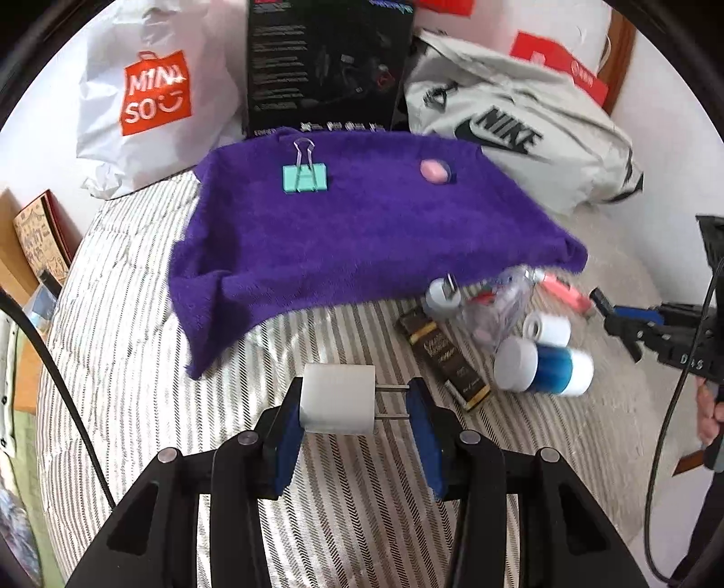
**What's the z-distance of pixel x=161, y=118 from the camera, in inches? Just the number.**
7.1

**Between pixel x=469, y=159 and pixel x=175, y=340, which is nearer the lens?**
pixel x=175, y=340

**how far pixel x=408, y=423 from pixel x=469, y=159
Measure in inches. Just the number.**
13.1

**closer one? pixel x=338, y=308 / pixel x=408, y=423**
pixel x=408, y=423

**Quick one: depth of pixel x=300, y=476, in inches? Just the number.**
5.1

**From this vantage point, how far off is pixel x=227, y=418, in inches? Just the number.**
5.6

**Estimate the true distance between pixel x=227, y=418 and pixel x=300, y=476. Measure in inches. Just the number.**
2.1

